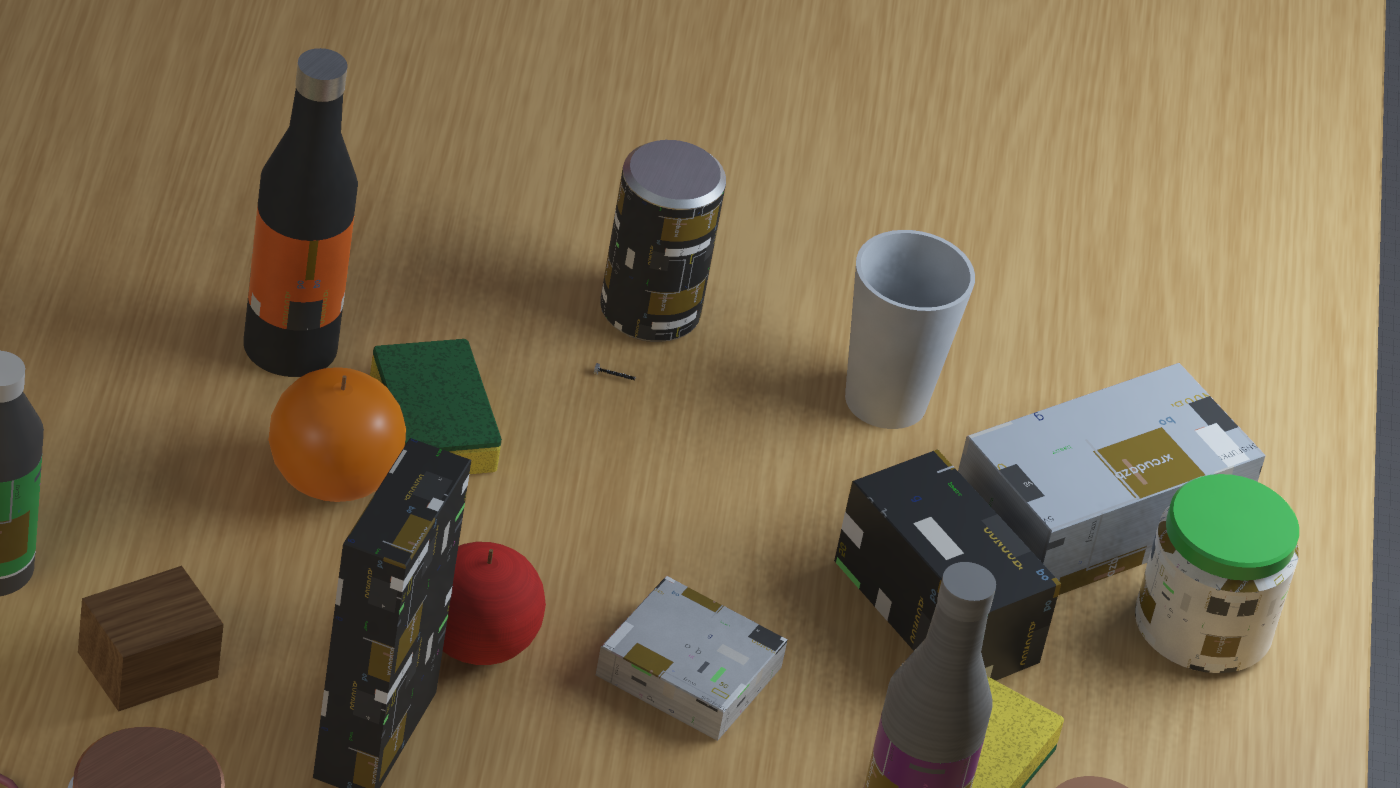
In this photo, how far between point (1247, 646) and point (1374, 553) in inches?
53.21

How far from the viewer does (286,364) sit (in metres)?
3.091

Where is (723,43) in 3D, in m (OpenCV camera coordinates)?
(0.016, -0.243, 3.405)

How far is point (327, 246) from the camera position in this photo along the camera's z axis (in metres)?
3.030

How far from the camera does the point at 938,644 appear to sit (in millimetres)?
2735

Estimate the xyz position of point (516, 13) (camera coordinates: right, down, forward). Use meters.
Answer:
(-0.127, -0.263, 3.397)

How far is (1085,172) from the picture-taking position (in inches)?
132.20

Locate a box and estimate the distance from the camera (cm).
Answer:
(1104, 470), 304.5 cm

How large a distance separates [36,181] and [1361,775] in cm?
93.7

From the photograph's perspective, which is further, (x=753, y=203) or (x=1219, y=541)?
(x=753, y=203)

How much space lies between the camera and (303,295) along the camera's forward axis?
3052 mm

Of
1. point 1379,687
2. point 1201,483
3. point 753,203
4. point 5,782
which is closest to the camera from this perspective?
point 5,782

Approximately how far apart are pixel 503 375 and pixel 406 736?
1.089ft

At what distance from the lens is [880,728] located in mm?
2793

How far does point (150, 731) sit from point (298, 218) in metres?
0.448

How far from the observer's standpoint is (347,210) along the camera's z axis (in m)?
3.022

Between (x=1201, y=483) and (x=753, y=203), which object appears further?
(x=753, y=203)

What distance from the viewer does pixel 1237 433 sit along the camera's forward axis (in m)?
3.087
